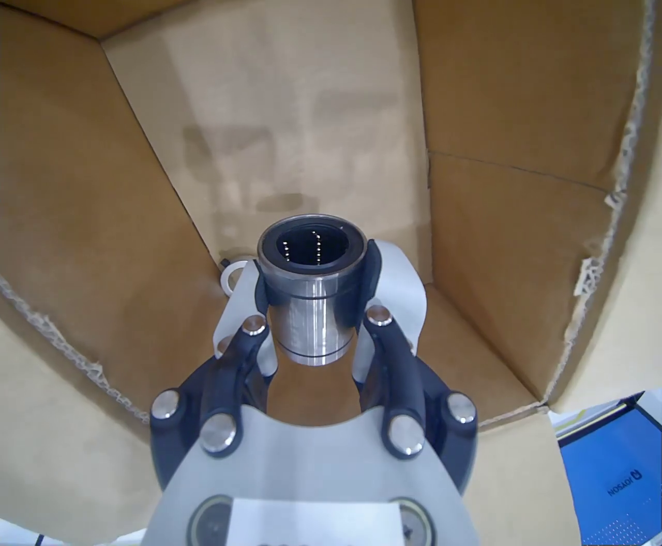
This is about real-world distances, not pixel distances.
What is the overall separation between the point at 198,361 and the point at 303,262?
108 mm

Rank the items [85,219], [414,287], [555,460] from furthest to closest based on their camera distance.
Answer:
[555,460] > [85,219] > [414,287]

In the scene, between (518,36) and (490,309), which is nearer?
(518,36)

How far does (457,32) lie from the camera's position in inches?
5.16

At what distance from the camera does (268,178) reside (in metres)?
0.208

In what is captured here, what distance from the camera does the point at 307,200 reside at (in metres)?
0.221

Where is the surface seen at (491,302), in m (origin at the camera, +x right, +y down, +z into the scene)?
(0.134, 0.030, 0.186)

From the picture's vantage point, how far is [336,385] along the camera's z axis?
0.692 feet

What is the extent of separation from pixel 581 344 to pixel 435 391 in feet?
0.386

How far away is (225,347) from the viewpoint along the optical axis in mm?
83

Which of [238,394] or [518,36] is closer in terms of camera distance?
[238,394]

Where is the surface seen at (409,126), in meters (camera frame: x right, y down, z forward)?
(0.075, -0.115, 0.200)

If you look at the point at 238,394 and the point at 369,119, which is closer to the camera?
the point at 238,394

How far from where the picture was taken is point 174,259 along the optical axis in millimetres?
178

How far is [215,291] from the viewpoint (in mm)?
225

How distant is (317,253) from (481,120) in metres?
0.128

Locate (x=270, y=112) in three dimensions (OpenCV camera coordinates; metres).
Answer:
(-0.037, -0.115, 0.185)

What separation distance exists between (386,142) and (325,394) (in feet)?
0.718

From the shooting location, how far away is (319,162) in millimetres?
207

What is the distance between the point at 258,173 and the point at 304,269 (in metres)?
0.141

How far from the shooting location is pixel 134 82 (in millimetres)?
164

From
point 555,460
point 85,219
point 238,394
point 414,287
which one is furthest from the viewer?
point 555,460

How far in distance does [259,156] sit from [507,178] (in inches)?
6.87
